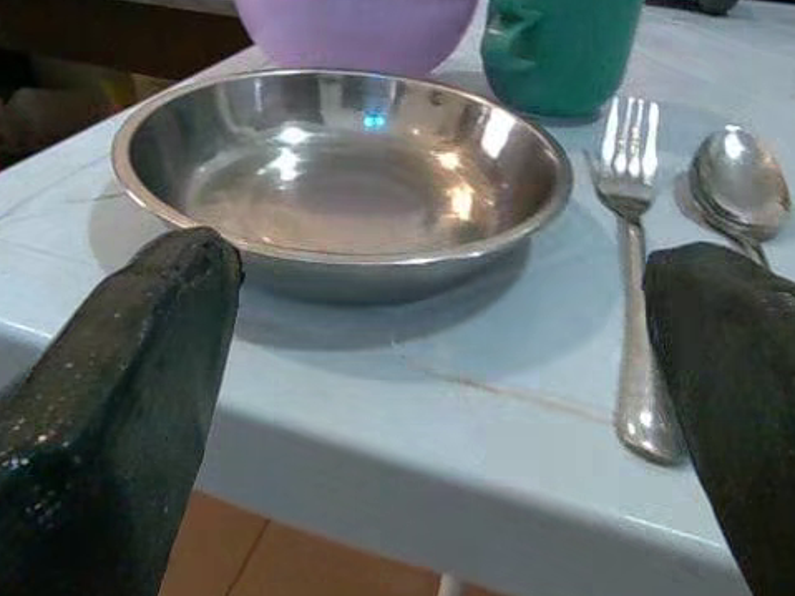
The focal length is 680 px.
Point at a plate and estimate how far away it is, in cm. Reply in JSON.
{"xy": [342, 176], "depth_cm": 27.6}
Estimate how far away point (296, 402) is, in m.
0.168
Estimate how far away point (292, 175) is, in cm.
27.4
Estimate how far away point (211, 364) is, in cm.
9.0
